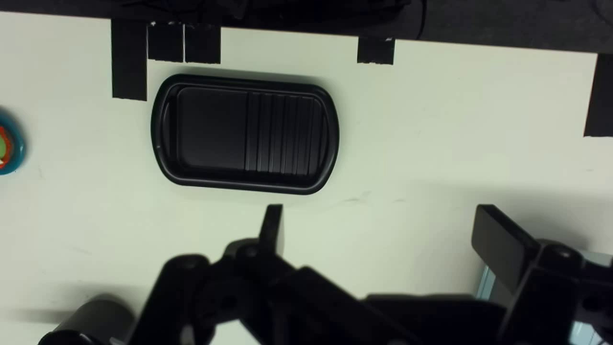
Input: Tell me how wide the black tray is. Give it in inches. Number only.
Output: 5.9
Input: how long is the black tray
Give it in inches. Number only.
Output: 10.0
